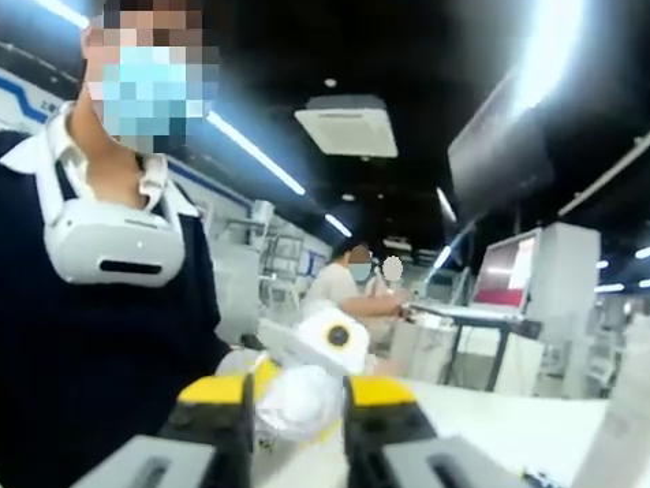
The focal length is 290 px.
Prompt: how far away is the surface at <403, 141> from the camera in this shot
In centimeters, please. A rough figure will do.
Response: About 314 centimeters.

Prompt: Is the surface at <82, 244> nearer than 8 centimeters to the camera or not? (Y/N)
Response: N

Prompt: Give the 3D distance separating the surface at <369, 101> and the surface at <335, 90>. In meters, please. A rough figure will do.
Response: ~0.36 meters

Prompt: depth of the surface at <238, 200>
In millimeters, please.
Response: Roughly 5904 millimeters from the viewpoint.

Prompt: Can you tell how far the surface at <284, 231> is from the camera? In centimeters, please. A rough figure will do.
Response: That's 623 centimeters.

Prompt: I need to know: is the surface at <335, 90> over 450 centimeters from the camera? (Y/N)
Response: N

